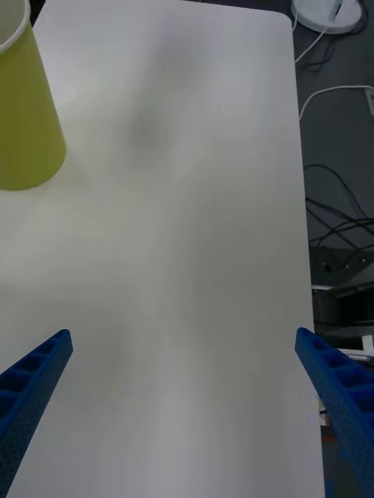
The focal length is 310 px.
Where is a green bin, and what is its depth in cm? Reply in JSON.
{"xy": [26, 117], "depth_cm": 40.9}
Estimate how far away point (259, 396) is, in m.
0.41
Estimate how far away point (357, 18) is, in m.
1.95
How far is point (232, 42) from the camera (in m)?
0.70
